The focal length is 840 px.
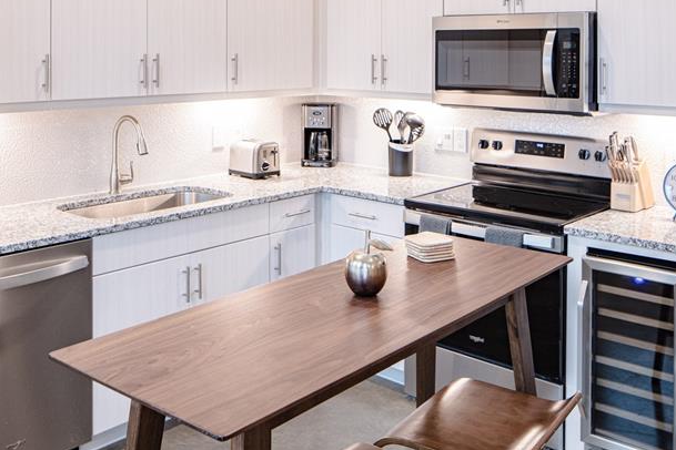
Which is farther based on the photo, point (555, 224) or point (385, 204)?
point (385, 204)

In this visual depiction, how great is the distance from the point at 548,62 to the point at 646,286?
3.26 feet

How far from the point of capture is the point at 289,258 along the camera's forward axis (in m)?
4.03

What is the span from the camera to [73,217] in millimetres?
3324

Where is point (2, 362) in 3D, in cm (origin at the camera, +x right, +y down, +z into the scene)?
(-116, 48, 289)

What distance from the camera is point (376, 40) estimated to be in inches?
165

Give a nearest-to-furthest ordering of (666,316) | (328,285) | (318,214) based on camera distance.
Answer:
(328,285)
(666,316)
(318,214)

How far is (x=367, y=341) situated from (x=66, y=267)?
5.45 ft

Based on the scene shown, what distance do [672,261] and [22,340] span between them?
2.30m

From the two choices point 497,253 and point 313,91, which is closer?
point 497,253

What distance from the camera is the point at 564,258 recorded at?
2390mm

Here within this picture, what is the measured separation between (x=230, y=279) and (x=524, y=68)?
1574 mm

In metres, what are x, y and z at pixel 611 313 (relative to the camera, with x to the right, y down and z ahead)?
(1.02, 0.33, 3.14)

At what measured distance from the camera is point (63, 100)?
3316mm

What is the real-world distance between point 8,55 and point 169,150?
112 centimetres

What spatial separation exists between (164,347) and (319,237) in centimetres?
251

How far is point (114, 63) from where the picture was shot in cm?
347

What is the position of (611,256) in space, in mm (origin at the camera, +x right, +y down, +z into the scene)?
(1016, 118, 3121)

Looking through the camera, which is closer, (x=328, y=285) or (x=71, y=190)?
(x=328, y=285)

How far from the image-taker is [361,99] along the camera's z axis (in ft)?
15.2

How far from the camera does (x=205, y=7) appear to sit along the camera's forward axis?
3.82 meters

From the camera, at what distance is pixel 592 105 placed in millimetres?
3412

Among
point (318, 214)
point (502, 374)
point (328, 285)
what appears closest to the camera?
point (328, 285)
